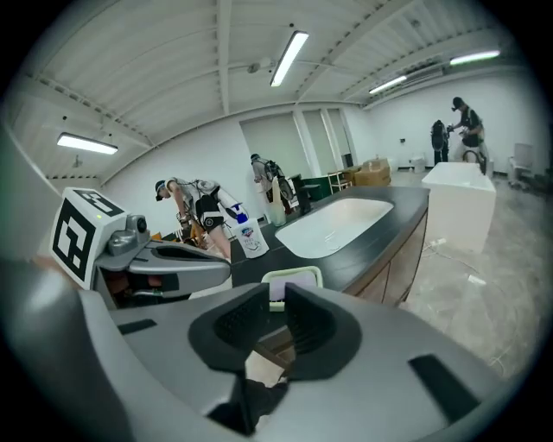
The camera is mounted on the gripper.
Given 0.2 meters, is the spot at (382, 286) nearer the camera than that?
No

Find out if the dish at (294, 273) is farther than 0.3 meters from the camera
No

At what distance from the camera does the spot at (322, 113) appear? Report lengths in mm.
Approximately 3142 millimeters.

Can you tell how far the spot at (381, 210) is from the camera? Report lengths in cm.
Depth: 42.6 centimeters.

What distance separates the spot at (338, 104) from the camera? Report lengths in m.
About 3.142 meters.

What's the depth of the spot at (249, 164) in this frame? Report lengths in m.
I'd estimate 2.845 meters.

